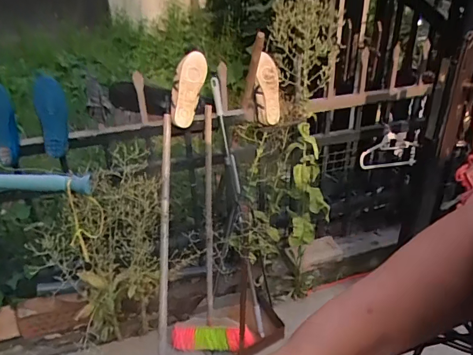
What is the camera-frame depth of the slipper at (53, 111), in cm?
122.2
